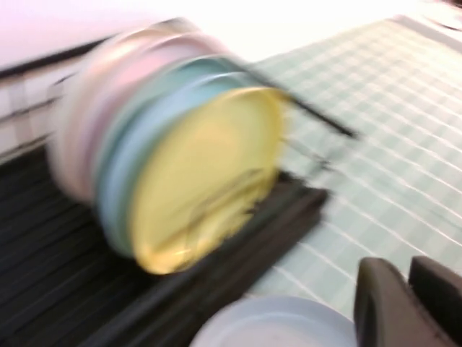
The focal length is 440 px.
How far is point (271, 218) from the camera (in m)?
0.458
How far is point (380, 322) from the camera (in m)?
0.083
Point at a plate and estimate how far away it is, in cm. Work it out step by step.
Location: (207, 171)
Edges: (130, 231), (281, 120)
Span in pixels = √((281 - 130)² + (231 - 120)²) = 187 px
True span ≈ 17.4 cm
Distance from the camera = focal length × true span / span in pixels = 440 × 17.4 / 187 = 40.9 cm
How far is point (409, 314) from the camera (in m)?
0.084
